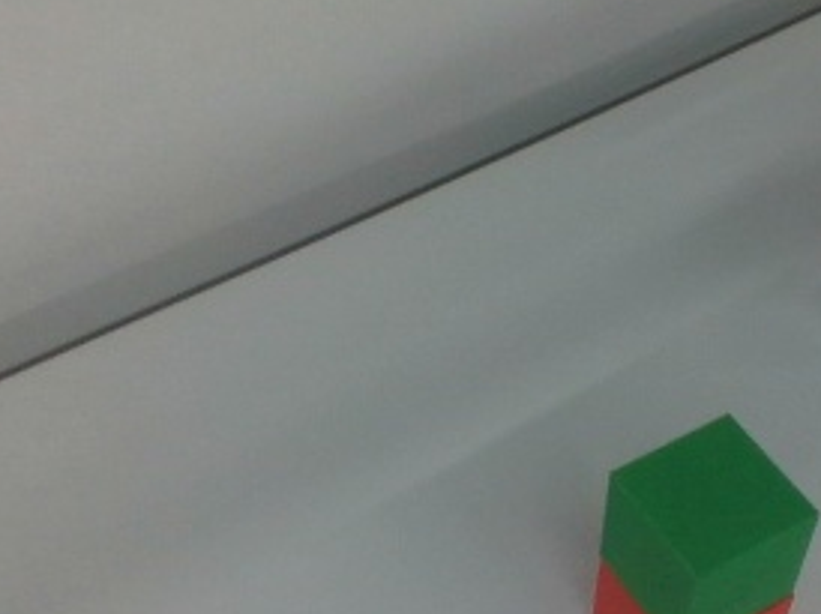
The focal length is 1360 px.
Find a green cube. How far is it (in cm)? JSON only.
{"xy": [711, 519], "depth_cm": 42.7}
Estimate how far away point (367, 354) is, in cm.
60.6
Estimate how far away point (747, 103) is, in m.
0.740
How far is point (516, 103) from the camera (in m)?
0.765
